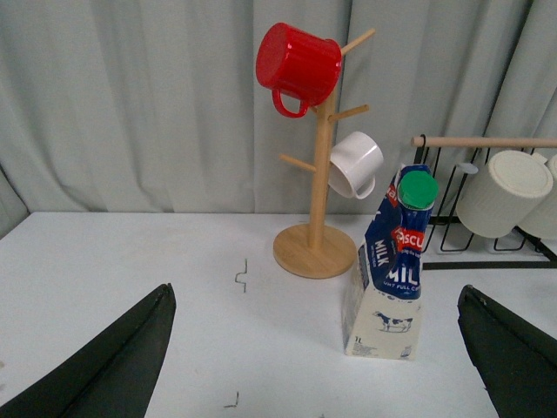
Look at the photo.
If the green cap at (419, 189) were shoved to the left across the picture, would it head toward the middle or the edge?
A. the edge B. the middle
B. the middle
If the gripper's lateral error is its position minus the cup's, with leftward positive in the camera view, is that error negative or positive?
A. positive B. negative
A. positive
